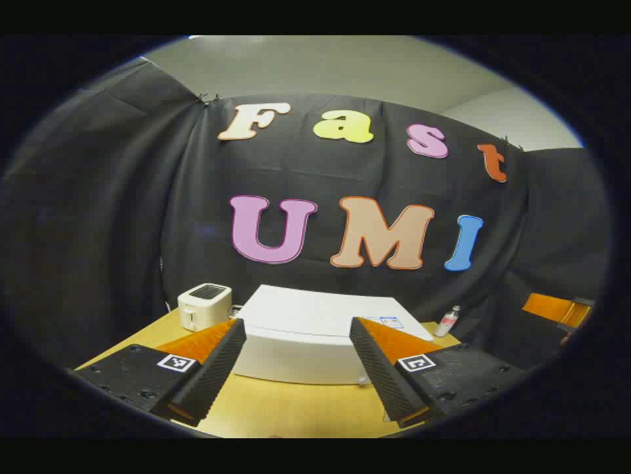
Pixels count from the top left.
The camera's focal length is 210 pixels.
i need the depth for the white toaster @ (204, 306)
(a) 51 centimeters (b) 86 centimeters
a

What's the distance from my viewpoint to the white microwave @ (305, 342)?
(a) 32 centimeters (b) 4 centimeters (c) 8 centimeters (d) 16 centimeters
a

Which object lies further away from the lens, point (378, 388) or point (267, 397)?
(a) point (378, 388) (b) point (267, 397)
b

